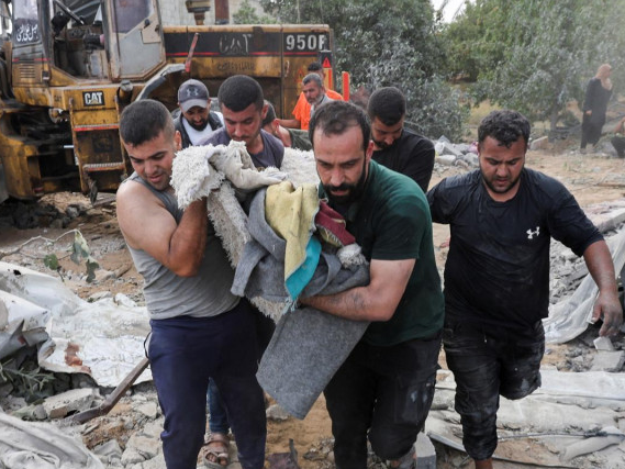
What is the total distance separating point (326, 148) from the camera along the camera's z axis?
6.40ft

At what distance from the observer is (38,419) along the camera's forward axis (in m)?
3.20

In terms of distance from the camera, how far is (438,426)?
3.24 m

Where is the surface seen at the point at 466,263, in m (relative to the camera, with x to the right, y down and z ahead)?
(0.62, 0.12, 2.63)

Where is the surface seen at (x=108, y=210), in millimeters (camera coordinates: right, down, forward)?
(-2649, -315, 7561)

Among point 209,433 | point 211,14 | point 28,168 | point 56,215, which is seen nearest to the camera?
point 209,433

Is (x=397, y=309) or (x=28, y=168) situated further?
(x=28, y=168)

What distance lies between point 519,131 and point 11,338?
2.98m

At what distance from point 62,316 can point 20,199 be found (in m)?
3.53

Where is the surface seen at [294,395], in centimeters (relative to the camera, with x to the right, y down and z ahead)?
(-7, 56, 211)

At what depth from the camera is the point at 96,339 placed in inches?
150

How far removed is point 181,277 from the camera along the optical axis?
2.20 metres

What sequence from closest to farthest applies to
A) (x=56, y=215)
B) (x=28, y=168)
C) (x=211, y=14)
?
(x=28, y=168) → (x=56, y=215) → (x=211, y=14)

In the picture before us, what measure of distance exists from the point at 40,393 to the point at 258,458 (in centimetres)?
160

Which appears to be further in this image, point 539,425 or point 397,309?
point 539,425

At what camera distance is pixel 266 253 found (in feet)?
6.36

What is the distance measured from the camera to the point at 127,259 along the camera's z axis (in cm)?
594

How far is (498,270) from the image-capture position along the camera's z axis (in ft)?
8.31

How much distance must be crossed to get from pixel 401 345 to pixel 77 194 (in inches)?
288

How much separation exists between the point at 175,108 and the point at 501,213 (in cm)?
464

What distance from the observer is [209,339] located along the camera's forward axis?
2.28 m

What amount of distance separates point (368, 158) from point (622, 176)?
28.4 feet

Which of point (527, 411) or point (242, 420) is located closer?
point (242, 420)
